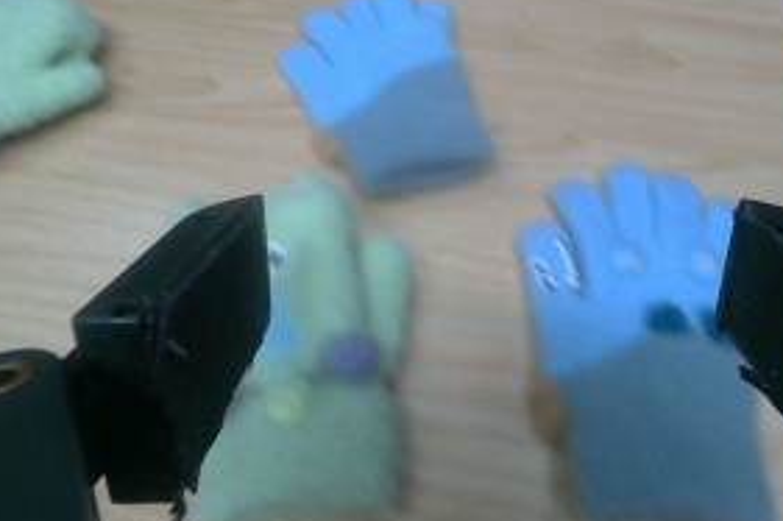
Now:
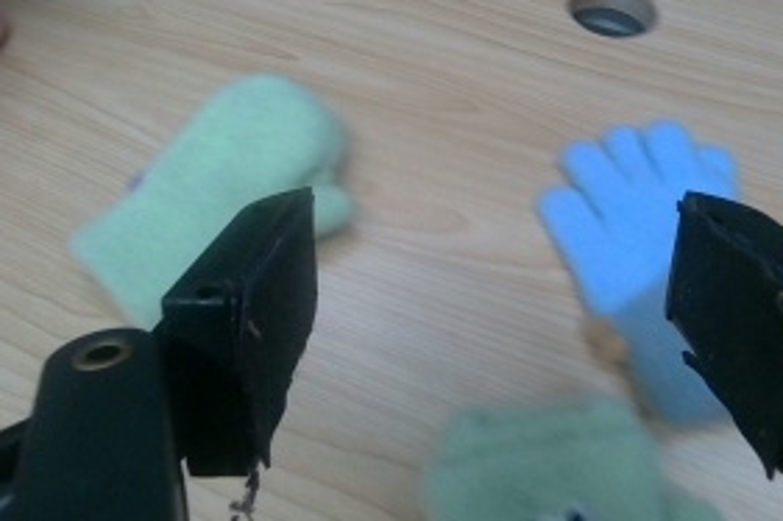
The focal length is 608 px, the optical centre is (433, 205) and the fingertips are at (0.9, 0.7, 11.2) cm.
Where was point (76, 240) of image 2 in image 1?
out of view
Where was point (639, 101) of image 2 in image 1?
out of view
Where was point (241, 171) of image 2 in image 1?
out of view
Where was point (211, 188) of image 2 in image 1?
out of view
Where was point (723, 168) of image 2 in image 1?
[438, 13]
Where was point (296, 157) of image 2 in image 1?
[45, 40]
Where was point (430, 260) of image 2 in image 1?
[182, 115]
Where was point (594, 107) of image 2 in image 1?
out of view
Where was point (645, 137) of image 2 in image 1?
out of view
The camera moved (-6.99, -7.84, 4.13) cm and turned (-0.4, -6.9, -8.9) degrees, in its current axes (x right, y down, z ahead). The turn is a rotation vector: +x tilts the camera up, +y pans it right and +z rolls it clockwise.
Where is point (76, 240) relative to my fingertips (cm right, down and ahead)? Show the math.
In image 1: out of view, so can't triangulate
Estimated depth: about 22.8 cm
Right of the camera = (x - centre x) * depth / focal length = (76 - 433) * 22.8 / 608 = -13.4 cm
Down from the camera = (y - centre y) * depth / focal length = (240 - 205) * 22.8 / 608 = 1.3 cm
Offset = (right, down, depth) - fingertips = (-13.4, 1.3, 22.8) - (0.9, 0.7, 11.2) = (-14.3, 0.6, 11.6) cm
Is that point where the fingertips would close? no
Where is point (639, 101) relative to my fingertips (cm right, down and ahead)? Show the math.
In image 1: out of view, so can't triangulate
Estimated depth: about 29.4 cm
Right of the camera = (x - centre x) * depth / focal length = (639 - 433) * 29.4 / 608 = 10.0 cm
Down from the camera = (y - centre y) * depth / focal length = (101 - 205) * 29.4 / 608 = -5.0 cm
Offset = (right, down, depth) - fingertips = (10.0, -5.0, 29.4) - (0.9, 0.7, 11.2) = (9.1, -5.7, 18.2) cm
Is that point where the fingertips would close? no
